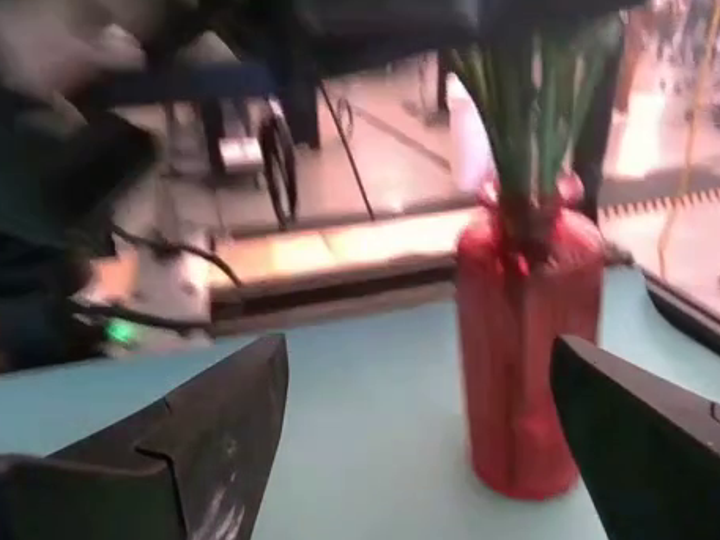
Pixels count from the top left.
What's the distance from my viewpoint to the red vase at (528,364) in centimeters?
18.7 cm
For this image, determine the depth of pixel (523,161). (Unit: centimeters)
16.4 cm
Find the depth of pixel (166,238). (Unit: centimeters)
38.4 cm
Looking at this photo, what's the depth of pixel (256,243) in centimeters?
45.1 cm
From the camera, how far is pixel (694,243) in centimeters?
246.9 cm
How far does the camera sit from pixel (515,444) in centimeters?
20.5 cm
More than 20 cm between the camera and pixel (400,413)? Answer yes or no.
yes
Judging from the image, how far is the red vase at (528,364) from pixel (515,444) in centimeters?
4.0 cm
